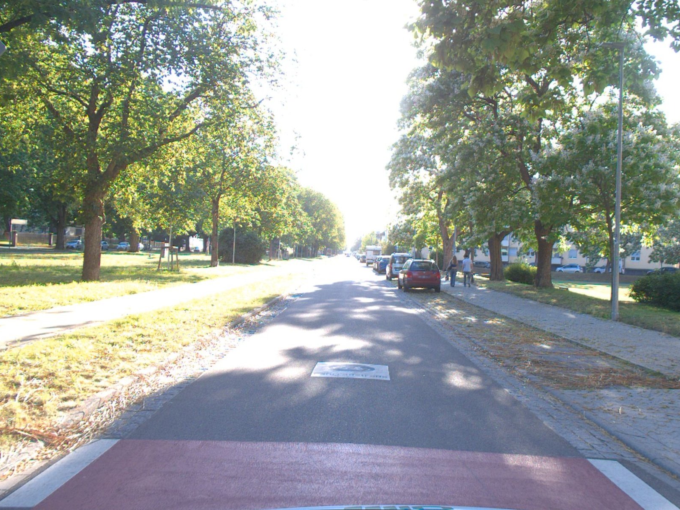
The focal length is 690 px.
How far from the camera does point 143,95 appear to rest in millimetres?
21009

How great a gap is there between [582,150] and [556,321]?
271 inches

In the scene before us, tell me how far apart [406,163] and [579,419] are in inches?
1923

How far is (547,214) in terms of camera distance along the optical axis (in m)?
24.2

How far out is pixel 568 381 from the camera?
885cm

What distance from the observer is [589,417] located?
6.92m

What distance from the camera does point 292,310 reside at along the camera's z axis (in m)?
19.2

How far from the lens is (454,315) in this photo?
772 inches

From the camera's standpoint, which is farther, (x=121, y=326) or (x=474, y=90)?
(x=474, y=90)

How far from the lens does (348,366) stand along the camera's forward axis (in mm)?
9186

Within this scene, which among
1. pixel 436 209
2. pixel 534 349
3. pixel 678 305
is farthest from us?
pixel 436 209

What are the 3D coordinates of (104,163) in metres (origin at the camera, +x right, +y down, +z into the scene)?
(-7.56, -2.80, 22.33)

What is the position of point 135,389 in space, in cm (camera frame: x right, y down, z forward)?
(-215, 135, 731)

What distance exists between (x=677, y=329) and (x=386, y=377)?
31.2ft

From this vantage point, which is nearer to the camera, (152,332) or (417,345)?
(152,332)

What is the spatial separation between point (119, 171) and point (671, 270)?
59.2ft

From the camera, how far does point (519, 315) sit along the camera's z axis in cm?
1915

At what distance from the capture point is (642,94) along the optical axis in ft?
93.0

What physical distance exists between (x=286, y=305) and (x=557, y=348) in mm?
10312

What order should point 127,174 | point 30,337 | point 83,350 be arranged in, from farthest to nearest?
point 127,174 > point 30,337 > point 83,350

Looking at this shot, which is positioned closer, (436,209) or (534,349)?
(534,349)

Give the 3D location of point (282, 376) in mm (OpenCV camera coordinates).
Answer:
(-704, 1415, 8422)

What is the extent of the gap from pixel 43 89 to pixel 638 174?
19767 mm
